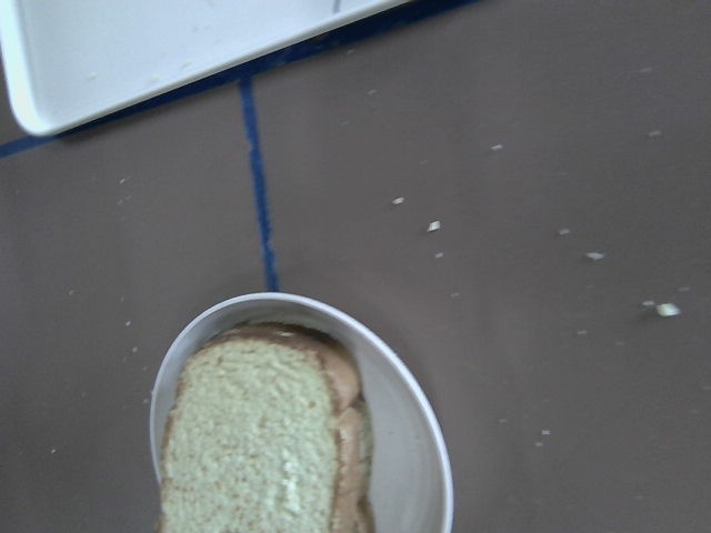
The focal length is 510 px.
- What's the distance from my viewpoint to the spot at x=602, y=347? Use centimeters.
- around 24.4 centimetres
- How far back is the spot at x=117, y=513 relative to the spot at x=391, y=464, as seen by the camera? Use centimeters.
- around 10.9 centimetres
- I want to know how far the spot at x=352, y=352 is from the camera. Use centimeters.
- around 29.2 centimetres
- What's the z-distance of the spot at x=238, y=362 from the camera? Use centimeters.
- around 27.8 centimetres
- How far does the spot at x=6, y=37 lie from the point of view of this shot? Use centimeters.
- around 38.6 centimetres
